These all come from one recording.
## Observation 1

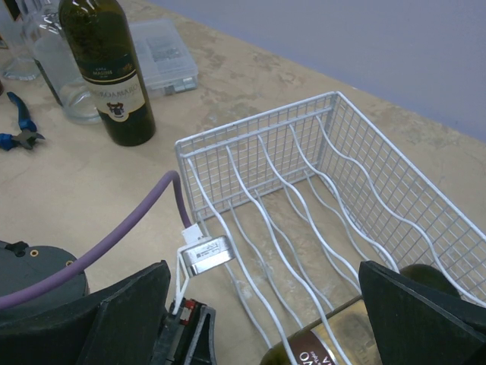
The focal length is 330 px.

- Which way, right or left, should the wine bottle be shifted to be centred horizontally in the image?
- Right.
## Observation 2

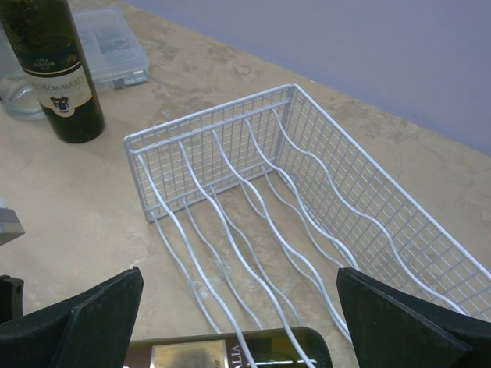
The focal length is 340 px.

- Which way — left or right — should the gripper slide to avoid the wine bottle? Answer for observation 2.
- Right.
